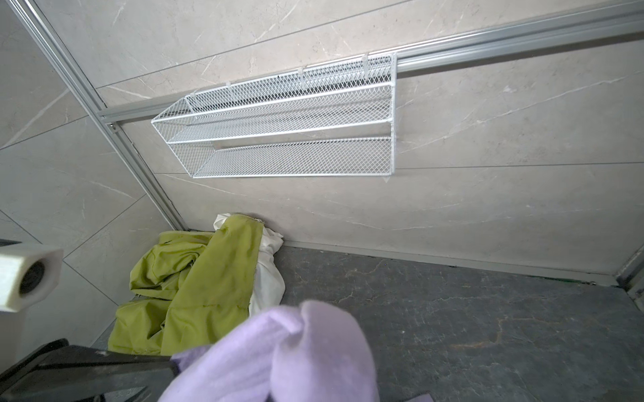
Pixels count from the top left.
- Can you tell how far the surface at <369, 76> is from the camera?
(A) 73.9 centimeters (B) 51.2 centimeters (C) 35.4 centimeters
- (C)
- What's the camera's distance to the surface at <226, 226>?
(A) 30.6 centimeters (B) 113.8 centimeters (C) 219.4 centimeters (D) 59.0 centimeters
- (D)
- What depth does the camera see the surface at <317, 236> at?
(A) 66.3 centimeters (B) 38.9 centimeters
- (A)
- What's the distance from my viewpoint to the surface at <299, 336>?
(A) 75.8 centimeters (B) 35.5 centimeters (C) 16.6 centimeters (D) 7.8 centimeters
- (D)
